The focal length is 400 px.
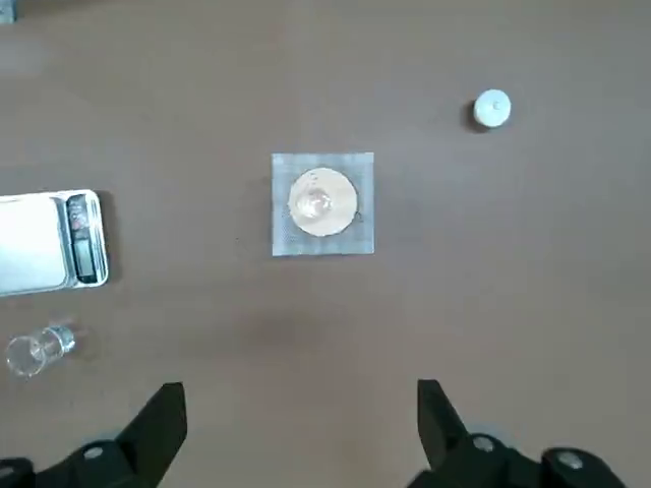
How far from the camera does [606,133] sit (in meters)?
0.591

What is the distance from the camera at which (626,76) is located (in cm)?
58.4

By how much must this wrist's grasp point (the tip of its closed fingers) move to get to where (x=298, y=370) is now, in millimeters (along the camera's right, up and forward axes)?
(-37, -147, 478)

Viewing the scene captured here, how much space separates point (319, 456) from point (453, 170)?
0.509m

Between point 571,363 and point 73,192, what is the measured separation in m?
0.820

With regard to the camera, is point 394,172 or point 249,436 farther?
point 249,436

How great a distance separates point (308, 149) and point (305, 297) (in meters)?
0.230

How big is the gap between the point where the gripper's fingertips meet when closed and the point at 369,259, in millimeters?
468

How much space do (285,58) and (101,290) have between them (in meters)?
0.467

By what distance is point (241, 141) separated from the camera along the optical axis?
0.606m

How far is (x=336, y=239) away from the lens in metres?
0.492

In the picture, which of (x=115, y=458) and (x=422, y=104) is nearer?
(x=115, y=458)

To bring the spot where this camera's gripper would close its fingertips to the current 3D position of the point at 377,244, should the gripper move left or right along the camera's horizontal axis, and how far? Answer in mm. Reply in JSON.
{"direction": "right", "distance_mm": 88}

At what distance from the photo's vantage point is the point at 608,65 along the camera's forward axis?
58.3cm

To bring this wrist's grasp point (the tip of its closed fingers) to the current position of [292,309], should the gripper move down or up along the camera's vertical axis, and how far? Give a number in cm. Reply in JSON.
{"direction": "down", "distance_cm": 4.7}

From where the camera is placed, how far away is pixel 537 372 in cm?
62.5

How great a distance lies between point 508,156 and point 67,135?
2.239 feet

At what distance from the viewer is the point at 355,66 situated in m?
0.593

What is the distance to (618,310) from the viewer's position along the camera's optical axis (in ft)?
2.012

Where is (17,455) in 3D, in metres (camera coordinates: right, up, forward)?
(-0.516, -0.352, 0.657)

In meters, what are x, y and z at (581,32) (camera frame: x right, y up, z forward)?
(0.378, 0.318, 0.581)

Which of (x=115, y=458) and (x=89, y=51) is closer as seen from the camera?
(x=115, y=458)

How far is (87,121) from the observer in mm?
608

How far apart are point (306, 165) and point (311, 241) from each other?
0.310 feet

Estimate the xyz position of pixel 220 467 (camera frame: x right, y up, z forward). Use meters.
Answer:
(-0.178, -0.369, 0.651)
